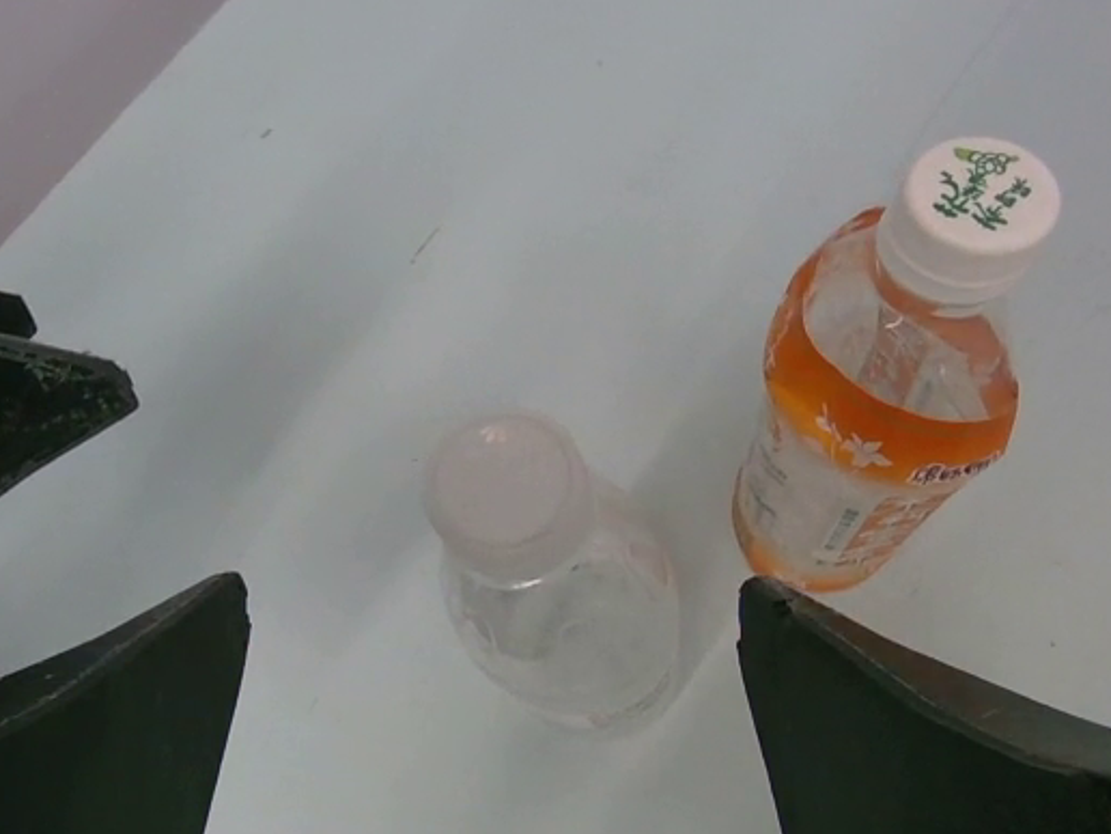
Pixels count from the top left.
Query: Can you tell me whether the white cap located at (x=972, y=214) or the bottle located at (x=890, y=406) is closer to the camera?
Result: The white cap.
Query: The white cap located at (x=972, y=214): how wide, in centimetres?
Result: 2.8 centimetres.
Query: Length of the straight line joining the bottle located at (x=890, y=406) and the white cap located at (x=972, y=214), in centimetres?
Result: 4.9 centimetres.
